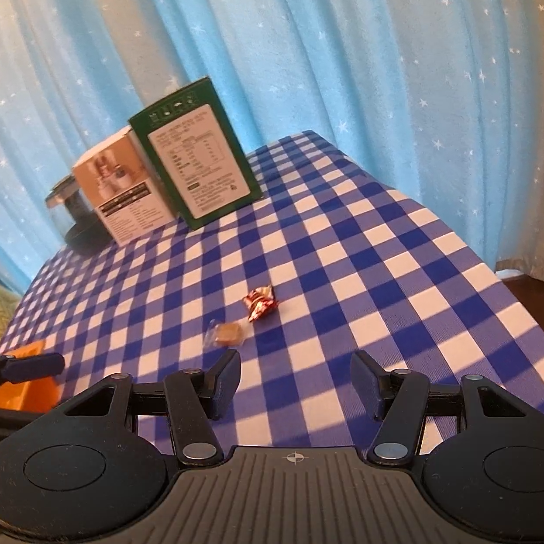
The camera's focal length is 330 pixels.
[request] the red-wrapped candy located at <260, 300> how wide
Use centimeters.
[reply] 2.9 cm
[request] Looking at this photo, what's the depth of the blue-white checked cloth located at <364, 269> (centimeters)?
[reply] 31.6 cm
